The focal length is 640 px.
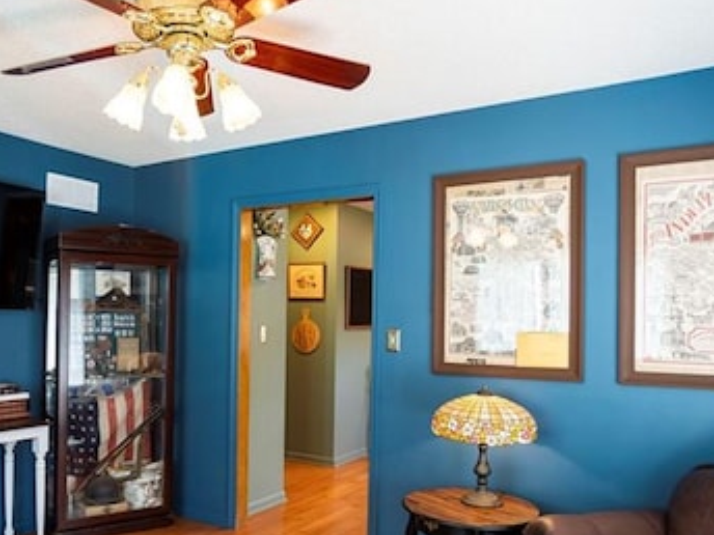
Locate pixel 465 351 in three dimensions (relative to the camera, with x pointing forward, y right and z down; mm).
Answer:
(3251, 530, 429)

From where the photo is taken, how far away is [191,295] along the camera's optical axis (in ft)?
13.5

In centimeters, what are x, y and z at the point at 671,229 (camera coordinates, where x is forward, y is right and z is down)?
(290, 130, -15)

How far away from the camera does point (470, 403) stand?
2814 mm

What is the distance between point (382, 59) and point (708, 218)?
4.88 feet

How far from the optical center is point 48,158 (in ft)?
12.6

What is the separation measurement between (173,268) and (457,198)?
6.04 ft

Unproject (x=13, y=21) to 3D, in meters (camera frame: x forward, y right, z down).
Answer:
(2.21, -1.22, -0.87)

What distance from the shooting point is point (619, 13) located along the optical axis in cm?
238

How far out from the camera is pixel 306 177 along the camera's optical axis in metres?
3.78

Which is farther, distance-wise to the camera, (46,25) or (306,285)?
(306,285)

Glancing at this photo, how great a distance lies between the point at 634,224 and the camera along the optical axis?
2.96 m

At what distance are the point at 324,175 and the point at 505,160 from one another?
1.01 m

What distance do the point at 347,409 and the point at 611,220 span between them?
11.6ft

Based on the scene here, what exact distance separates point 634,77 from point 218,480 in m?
3.12

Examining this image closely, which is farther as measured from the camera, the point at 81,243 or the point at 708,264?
the point at 81,243

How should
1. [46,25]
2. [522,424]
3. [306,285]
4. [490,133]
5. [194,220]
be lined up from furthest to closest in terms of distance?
[306,285]
[194,220]
[490,133]
[522,424]
[46,25]

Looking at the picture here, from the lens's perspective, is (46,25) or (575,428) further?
(575,428)

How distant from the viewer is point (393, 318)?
3.45m

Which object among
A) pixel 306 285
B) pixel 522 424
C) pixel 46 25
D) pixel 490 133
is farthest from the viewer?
pixel 306 285

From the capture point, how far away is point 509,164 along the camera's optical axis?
10.6 feet

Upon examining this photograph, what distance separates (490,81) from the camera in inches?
118

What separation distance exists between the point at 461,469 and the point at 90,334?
231cm
